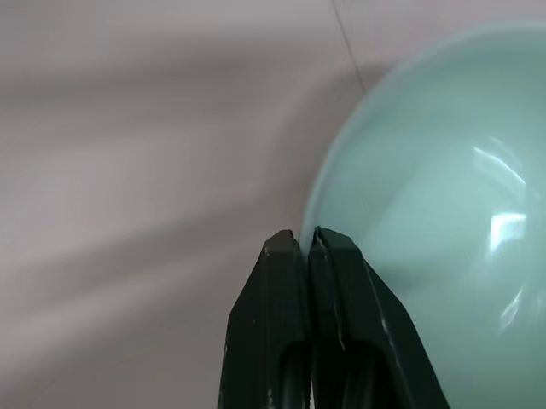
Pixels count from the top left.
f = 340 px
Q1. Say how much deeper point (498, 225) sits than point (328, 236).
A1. That's about 48 millimeters.

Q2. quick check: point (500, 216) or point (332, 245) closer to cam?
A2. The closer one is point (332, 245).

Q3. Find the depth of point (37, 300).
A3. It's about 104 millimeters away.

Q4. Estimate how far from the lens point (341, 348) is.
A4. Approximately 61 millimeters.

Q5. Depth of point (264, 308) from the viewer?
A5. 63 millimeters, roughly.

